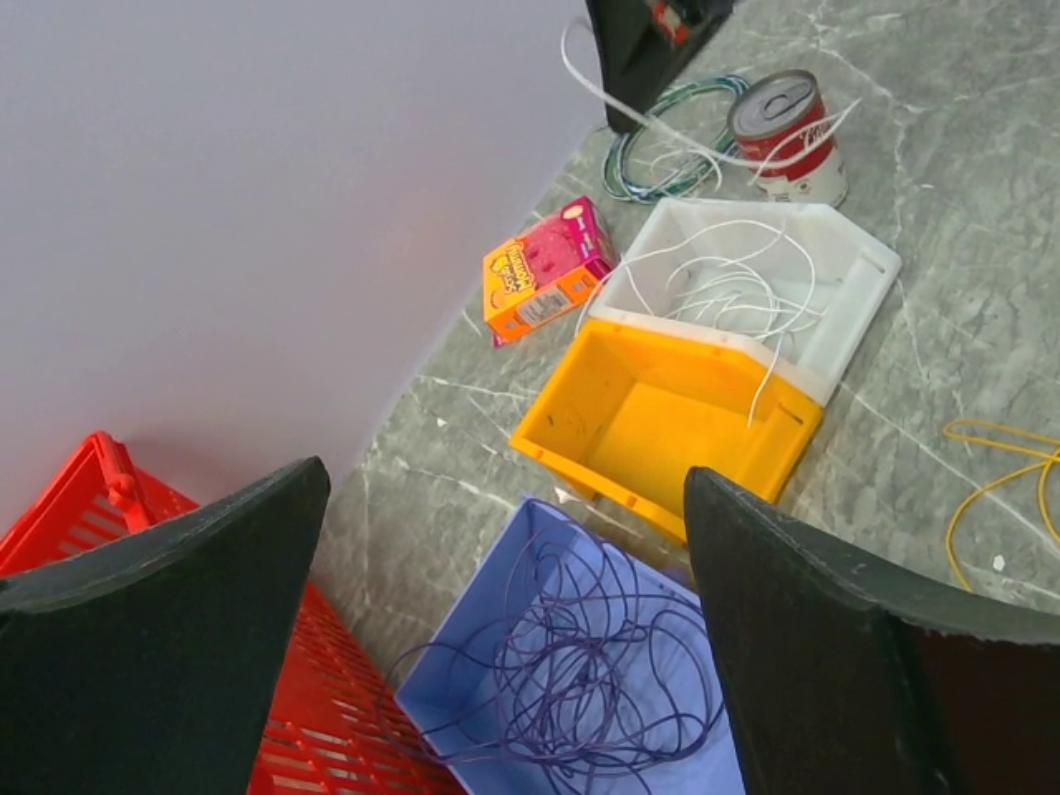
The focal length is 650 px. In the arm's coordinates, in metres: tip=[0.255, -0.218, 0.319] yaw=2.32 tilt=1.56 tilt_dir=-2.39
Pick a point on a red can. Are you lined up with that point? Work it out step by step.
Red can: pixel (782, 106)
Going straight down, the gripper lands at: (835, 730)
Offset right in the image ≈ 0.097 m, after correcting for the viewing angle (in raw pixels, the point is left of the landing spot)
Offset up in the image ≈ 0.392 m
Image right, in the arm's axes = (cos(yaw), sin(yaw)) = (cos(2.32), sin(2.32)) = (-0.681, 0.732)
Image up, in the arm's axes = (-sin(yaw), cos(yaw)) = (-0.732, -0.681)
Move = offset right × image right + offset up × image up = 0.097 × (-0.681, 0.732) + 0.392 × (-0.732, -0.681) = (-0.353, -0.196) m
New position = tip + move = (0.255, -0.218) + (-0.353, -0.196) = (-0.098, -0.414) m
Distance to move = √((-0.353)² + (-0.196)²) = 0.404 m
Lined up (within 0.02 m)? 0.404 ≥ 0.02, so no
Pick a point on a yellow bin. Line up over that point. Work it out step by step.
Yellow bin: pixel (638, 406)
Going straight down, the gripper lands at: (835, 730)
Offset right in the image ≈ -0.087 m
Offset up in the image ≈ 0.254 m
Image right, in the arm's axes = (cos(yaw), sin(yaw)) = (cos(2.32), sin(2.32)) = (-0.681, 0.732)
Image up, in the arm's axes = (-sin(yaw), cos(yaw)) = (-0.732, -0.681)
Move = offset right × image right + offset up × image up = -0.087 × (-0.681, 0.732) + 0.254 × (-0.732, -0.681) = (-0.127, -0.237) m
New position = tip + move = (0.255, -0.218) + (-0.127, -0.237) = (0.128, -0.455) m
Distance to move = √((-0.127)² + (-0.237)²) = 0.269 m
Lined up before moving (within 0.02 m)? 0.269 ≥ 0.02, so no
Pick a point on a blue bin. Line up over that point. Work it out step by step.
Blue bin: pixel (443, 686)
Going straight down, the gripper lands at: (835, 730)
Offset right in the image ≈ -0.246 m
Offset up in the image ≈ 0.048 m
Image right, in the arm's axes = (cos(yaw), sin(yaw)) = (cos(2.32), sin(2.32)) = (-0.681, 0.732)
Image up, in the arm's axes = (-sin(yaw), cos(yaw)) = (-0.732, -0.681)
Move = offset right × image right + offset up × image up = -0.246 × (-0.681, 0.732) + 0.048 × (-0.732, -0.681) = (0.132, -0.213) m
New position = tip + move = (0.255, -0.218) + (0.132, -0.213) = (0.387, -0.431) m
Distance to move = √(0.132² + (-0.213)²) = 0.251 m
Lined up before moving (within 0.02 m)? 0.251 ≥ 0.02, so no
